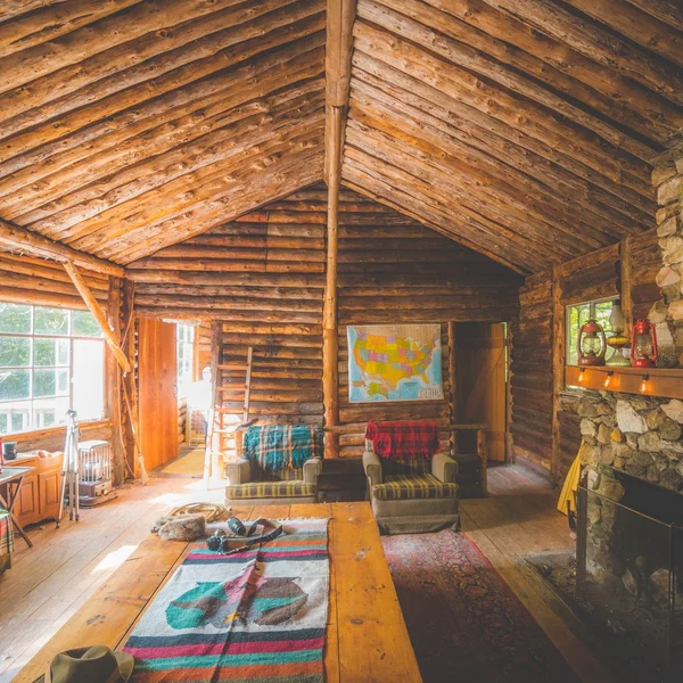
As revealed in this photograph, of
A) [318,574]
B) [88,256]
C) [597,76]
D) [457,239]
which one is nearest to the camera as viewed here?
[318,574]

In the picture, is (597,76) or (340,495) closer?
(597,76)

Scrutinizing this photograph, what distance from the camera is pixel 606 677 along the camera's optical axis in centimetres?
270

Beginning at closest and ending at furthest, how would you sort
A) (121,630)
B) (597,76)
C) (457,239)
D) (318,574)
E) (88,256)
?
(121,630) < (318,574) < (597,76) < (88,256) < (457,239)

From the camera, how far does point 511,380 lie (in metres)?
7.74

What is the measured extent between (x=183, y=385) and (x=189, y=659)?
341 inches

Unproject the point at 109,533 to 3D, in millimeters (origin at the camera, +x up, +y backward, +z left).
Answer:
(-2090, -4887, 2524)

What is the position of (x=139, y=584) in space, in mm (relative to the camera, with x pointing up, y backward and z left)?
(-1319, -2434, 1097)

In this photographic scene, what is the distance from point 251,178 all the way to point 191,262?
1.95 meters

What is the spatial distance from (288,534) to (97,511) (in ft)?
12.1

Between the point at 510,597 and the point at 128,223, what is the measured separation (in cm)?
577

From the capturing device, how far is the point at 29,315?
221 inches

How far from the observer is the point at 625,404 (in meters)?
3.47

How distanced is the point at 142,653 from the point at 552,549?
3.90 metres

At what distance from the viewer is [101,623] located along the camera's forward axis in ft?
6.84

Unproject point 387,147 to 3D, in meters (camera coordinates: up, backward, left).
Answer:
(2.29, -5.29, -0.54)

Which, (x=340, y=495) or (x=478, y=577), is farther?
(x=340, y=495)

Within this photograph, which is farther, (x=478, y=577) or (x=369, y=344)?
(x=369, y=344)

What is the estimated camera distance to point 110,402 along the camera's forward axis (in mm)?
6746

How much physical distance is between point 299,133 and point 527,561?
5.15 metres

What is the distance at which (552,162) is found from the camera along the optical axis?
4.10 meters

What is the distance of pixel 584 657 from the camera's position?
9.43 ft

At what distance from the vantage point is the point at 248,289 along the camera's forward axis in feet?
23.6
